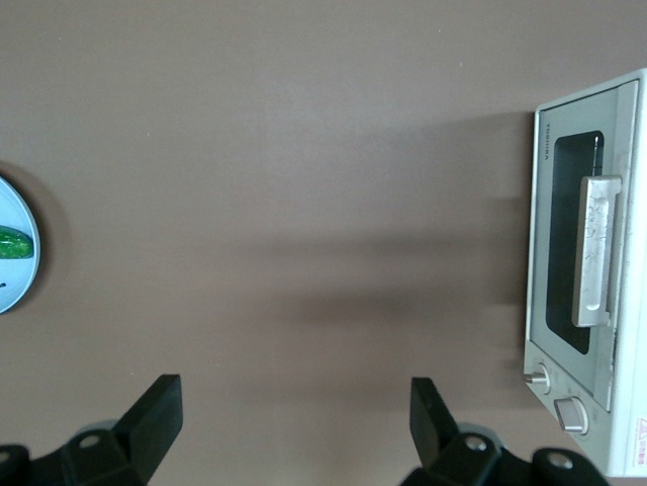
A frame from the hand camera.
[request] What's the left-right and up-down distance between where the gripper is pointing and the knobs at (572,411) in cm? Round it. Just the number. Use signs: + is right and up.
[reply] (26, -15)
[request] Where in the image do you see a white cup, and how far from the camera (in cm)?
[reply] Not found.
